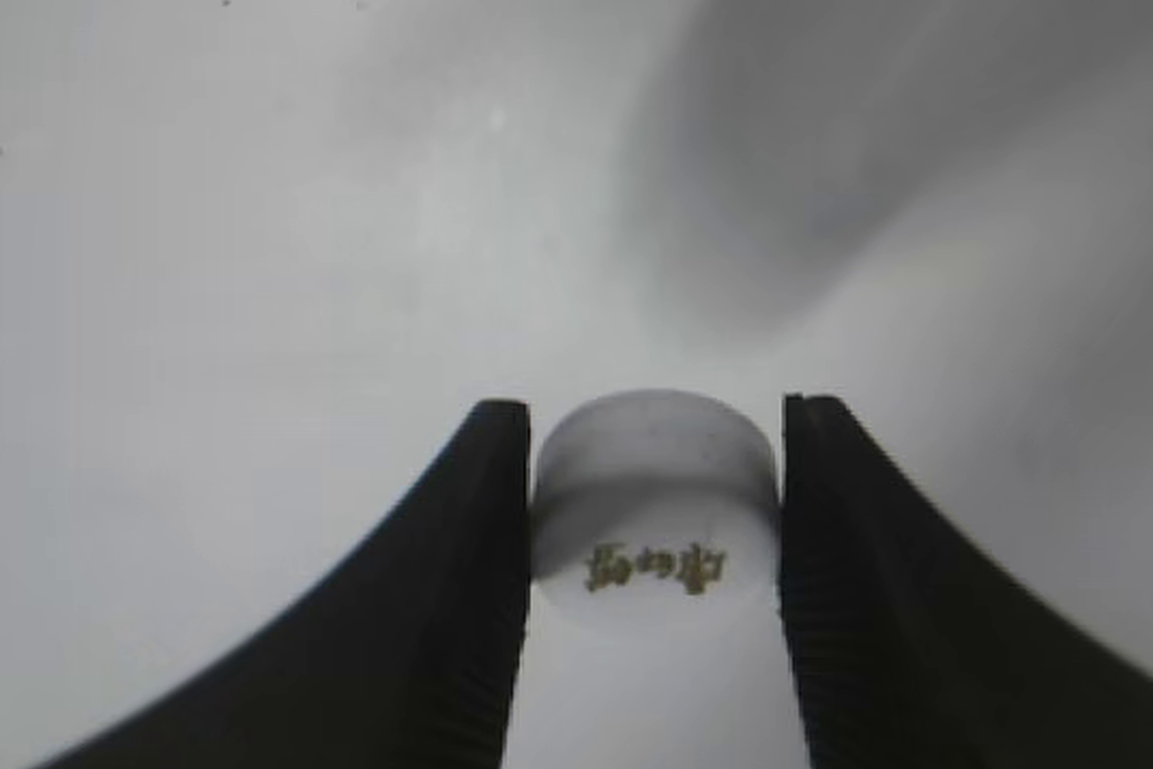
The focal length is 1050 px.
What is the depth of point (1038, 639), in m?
0.073
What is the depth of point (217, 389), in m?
0.178
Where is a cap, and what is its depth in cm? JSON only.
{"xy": [651, 523], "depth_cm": 11.3}
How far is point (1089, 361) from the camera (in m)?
0.158
